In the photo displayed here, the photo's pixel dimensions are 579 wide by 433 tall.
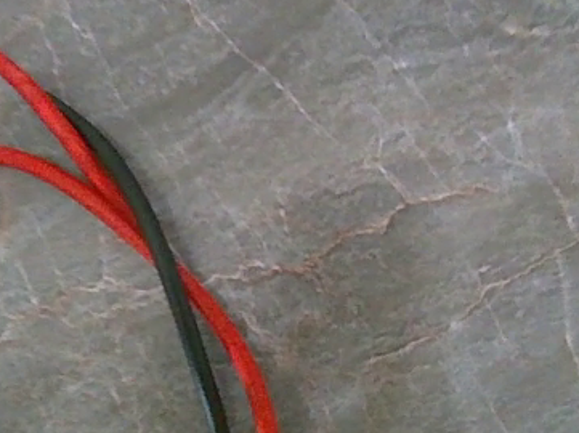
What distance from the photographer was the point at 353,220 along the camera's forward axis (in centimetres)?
10.4

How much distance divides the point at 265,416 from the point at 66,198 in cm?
5.0

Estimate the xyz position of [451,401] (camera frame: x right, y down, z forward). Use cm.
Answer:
(2.6, 3.0, 10.2)

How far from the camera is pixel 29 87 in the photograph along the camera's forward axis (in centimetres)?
10.7

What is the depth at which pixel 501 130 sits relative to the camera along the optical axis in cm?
10.4

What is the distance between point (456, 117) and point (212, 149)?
0.040m

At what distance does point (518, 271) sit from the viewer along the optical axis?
10.3 cm

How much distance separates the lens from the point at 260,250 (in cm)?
10.5

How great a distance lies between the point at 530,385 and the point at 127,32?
3.51 inches

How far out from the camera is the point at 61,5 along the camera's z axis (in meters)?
0.109

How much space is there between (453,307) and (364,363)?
0.055 feet

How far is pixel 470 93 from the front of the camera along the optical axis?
10.5 cm

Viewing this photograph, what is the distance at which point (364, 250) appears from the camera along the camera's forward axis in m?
0.104

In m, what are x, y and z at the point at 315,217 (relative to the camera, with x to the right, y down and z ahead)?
(0.004, 0.000, 0.105)

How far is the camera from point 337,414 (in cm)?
10.2

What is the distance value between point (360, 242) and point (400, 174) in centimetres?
1.3

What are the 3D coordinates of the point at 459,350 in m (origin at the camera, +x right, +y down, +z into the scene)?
(0.027, 0.022, 0.102)
